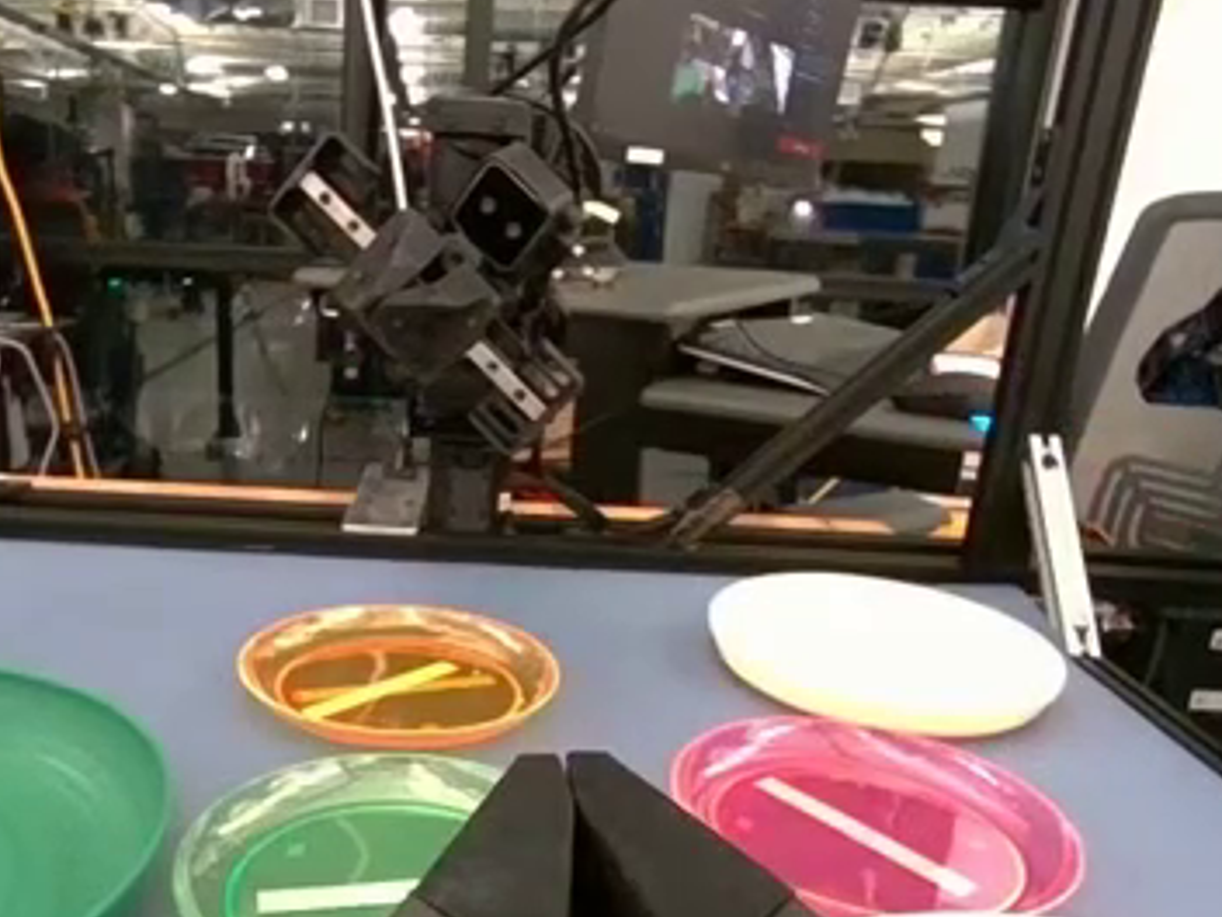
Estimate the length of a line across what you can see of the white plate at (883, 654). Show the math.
Physical size ≈ 18.3 cm
Opposite edges: (713, 625), (1062, 684)
Apparent size = √((1062 − 713)² + (684 − 625)²) = 354 px
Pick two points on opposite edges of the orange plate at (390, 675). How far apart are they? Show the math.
Physical size ≈ 15.8 cm
Opposite edges: (241, 677), (560, 677)
Apparent size = 560 − 241 = 319 px
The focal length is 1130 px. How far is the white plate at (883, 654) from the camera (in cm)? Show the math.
Distance from the camera = focal length × physical size ÷ apparent size = 1130 × 18.3 ÷ 354 = 58.4 cm
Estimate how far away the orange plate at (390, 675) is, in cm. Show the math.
Distance from the camera = focal length × physical size ÷ apparent size = 1130 × 15.8 ÷ 319 = 56.0 cm
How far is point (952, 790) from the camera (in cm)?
48.8
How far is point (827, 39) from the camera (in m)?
1.224
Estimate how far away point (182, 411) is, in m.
3.400
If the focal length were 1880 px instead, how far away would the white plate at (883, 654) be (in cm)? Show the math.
Distance from the camera = focal length × physical size ÷ apparent size = 1880 × 18.3 ÷ 354 = 97.2 cm
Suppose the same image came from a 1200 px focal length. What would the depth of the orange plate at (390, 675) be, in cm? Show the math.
Distance from the camera = focal length × physical size ÷ apparent size = 1200 × 15.8 ÷ 319 = 59.4 cm
